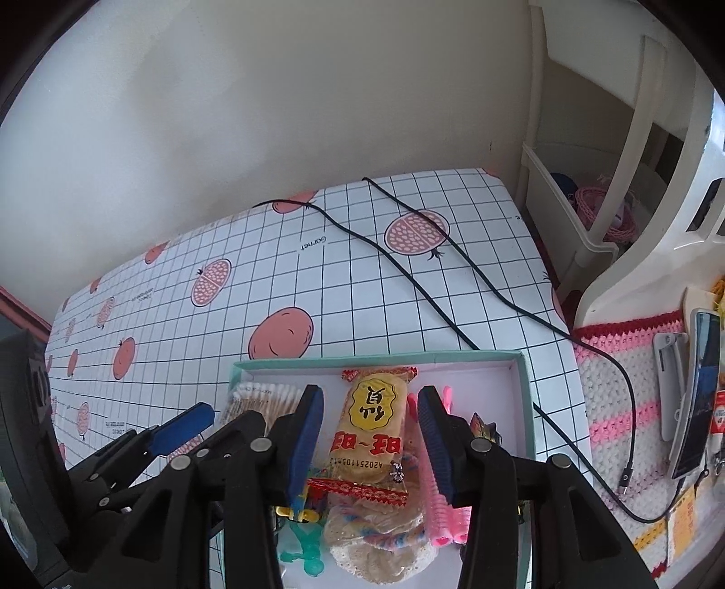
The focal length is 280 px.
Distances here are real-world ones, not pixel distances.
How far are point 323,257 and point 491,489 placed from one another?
0.875ft

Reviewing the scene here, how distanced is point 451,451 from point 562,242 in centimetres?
33.6

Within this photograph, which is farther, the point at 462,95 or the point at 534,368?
the point at 462,95

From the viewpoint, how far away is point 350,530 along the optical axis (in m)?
0.13

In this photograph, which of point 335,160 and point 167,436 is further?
point 335,160

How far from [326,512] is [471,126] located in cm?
47.3

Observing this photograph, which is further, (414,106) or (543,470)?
(414,106)

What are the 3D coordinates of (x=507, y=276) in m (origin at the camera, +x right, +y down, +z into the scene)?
(0.130, -0.041, 0.235)

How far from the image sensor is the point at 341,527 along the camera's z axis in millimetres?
136

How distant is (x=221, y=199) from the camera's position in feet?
1.35

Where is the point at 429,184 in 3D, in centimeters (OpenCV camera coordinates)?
(7.5, -16.5, 30.7)

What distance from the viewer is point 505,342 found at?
209 millimetres

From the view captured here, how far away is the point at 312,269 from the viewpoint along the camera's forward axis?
0.925 ft

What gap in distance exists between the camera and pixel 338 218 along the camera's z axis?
309mm

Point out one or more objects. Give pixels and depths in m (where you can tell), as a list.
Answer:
- phone (696, 390)
- white chair (634, 254)
- snack packet (369, 435): 0.149 m
- grey clip (670, 381)

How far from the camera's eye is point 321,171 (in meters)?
0.39

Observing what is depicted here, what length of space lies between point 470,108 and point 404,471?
1.388 ft

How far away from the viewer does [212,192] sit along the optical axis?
0.40m
